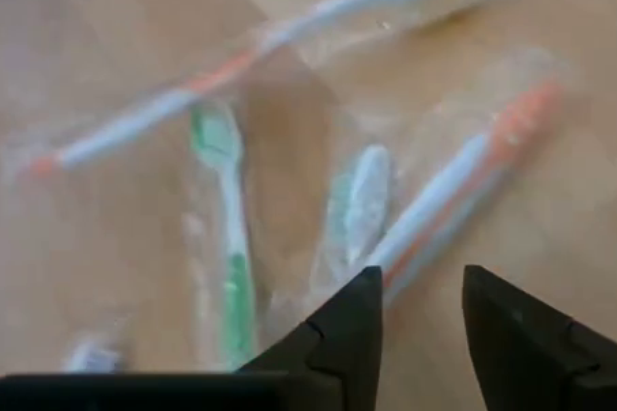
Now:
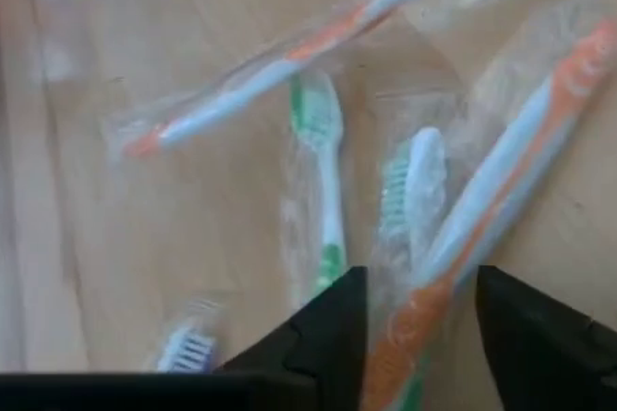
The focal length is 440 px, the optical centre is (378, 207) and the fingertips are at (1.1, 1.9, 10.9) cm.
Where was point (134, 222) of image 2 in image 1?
[29, 244]
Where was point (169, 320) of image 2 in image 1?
[69, 337]
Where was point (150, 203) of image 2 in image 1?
[47, 224]
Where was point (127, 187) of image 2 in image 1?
[19, 209]
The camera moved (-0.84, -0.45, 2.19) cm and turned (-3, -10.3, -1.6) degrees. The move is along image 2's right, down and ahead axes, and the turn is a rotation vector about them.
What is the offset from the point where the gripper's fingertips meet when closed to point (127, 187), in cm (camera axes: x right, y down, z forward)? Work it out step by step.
Same point in image 1: (19, 209)
Lens distortion: small, but there's too little parallax to triangulate reliably
Depth by eye ~ 20.8 cm
Right of the camera = (x - centre x) * depth / focal length = (127 - 378) * 20.8 / 440 = -11.9 cm
Down from the camera = (y - centre y) * depth / focal length = (187 - 207) * 20.8 / 440 = -0.9 cm
Offset = (right, down, depth) - fingertips = (-11.9, -0.9, 20.8) - (1.1, 1.9, 10.9) = (-13.0, -2.8, 9.9) cm
Is that point where the fingertips would close? no
